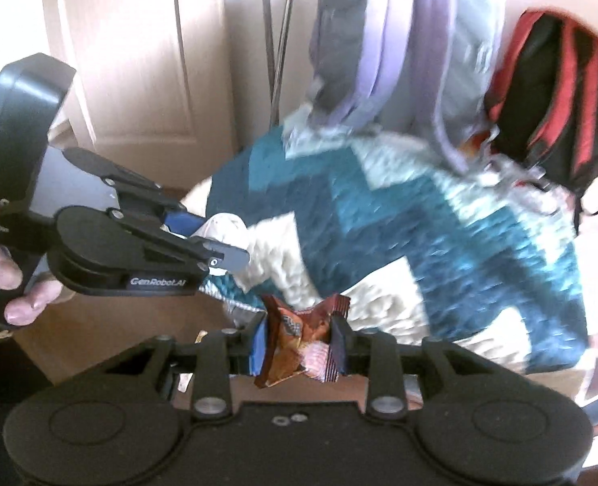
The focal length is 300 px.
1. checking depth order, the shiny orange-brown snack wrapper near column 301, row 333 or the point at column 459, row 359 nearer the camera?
point at column 459, row 359
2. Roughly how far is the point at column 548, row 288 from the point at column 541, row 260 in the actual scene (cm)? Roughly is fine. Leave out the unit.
5
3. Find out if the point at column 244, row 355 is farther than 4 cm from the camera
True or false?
True
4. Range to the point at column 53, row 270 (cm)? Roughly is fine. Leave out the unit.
9
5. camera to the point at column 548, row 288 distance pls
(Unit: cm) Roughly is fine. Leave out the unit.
30
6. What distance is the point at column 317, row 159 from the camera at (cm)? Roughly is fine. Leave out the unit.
47
